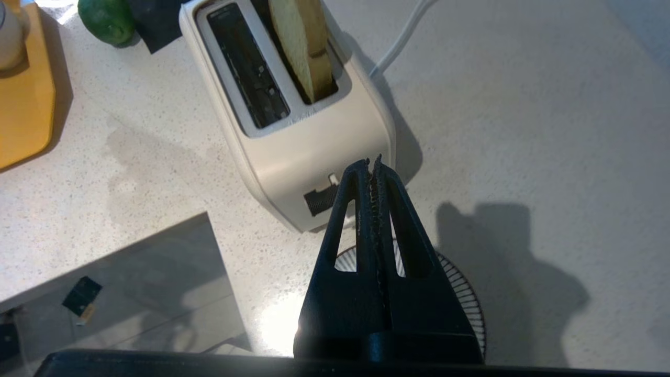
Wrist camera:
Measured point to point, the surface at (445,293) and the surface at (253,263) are 14.0 inches apart.
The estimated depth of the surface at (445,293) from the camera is 3.1 inches.
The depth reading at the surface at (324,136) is 10.1 inches.
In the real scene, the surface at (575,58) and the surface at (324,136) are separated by 15.4 inches, point to point.
